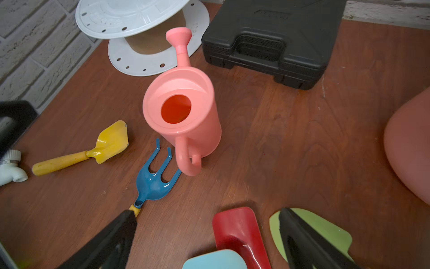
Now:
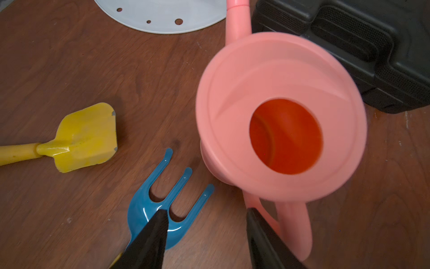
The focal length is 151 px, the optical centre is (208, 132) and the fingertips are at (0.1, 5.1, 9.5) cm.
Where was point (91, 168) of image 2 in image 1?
[115, 161]
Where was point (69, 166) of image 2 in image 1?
[103, 159]
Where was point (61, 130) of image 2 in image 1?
[98, 141]
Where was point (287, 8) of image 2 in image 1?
[216, 44]
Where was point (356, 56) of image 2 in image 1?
[267, 59]
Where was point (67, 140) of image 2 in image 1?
[102, 147]
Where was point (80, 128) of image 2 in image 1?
[108, 138]
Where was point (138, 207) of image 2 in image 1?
[142, 178]
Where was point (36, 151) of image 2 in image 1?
[86, 154]
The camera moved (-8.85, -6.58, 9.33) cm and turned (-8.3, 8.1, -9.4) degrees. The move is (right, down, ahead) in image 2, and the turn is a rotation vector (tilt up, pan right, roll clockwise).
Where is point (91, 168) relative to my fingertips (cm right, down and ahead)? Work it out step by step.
Same point in image 1: (115, 161)
Lens distortion: small
Without the rotation = (115, 161) rotated by (8.3, -8.1, 9.4) degrees = (82, 122)
Shift in y = 122 − 168 = -46 px
Pixels from centre = 122 − 132 = -10 px
Depth = (focal length × move down − pixels from centre × move ahead) ÷ shift = (151 × (-6.58) − (-10) × 9.33) ÷ (-46) = (-993.58 − (-93.3)) ÷ (-46) = -900.28 ÷ (-46) = 19.6 cm
Right of the camera ≈ -15.2 cm
Down from the camera ≈ 4.4 cm
From the fingertips = (right, down, depth) − fingertips = (-15.2, 4.4, 19.6) − (0.1, 5.1, 9.5) = (-15.3, -0.7, 10.1) cm
If I closed now, would that point be between the fingertips? no
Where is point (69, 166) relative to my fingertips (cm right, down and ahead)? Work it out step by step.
Same point in image 1: (103, 159)
Lens distortion: small
Without the rotation = (103, 159) rotated by (8.3, -8.1, 9.4) degrees = (67, 118)
Shift in y = 118 − 166 = -48 px
Pixels from centre = 118 − 132 = -14 px
Depth = (focal length × move down − pixels from centre × move ahead) ÷ shift = (151 × (-6.58) − (-14) × 9.33) ÷ (-48) = (-993.58 − (-130.62)) ÷ (-48) = -862.96 ÷ (-48) = 18.0 cm
Right of the camera ≈ -16.7 cm
Down from the camera ≈ 3.8 cm
From the fingertips = (right, down, depth) − fingertips = (-16.7, 3.8, 18.0) − (0.1, 5.1, 9.5) = (-16.8, -1.3, 8.5) cm
If I closed now, would that point be between the fingertips? no
